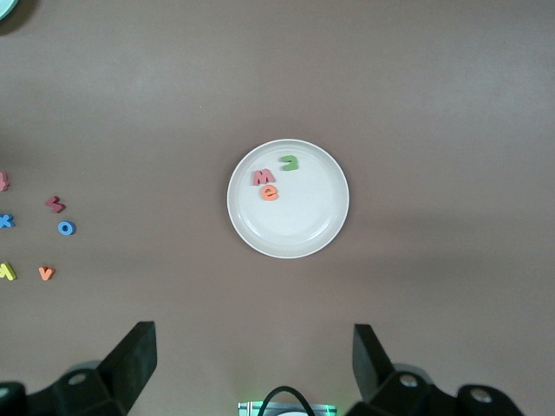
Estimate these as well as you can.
Along the viewing direction, how far away is point <430, 214>? Measure in m.
Answer: Approximately 0.57 meters.
how far between point <532, 93> and point <238, 340>
Measure in m.
Answer: About 0.65 meters.
how far away is point <532, 93> from the camera in this shot
Measure in m.
Answer: That's 0.53 meters.
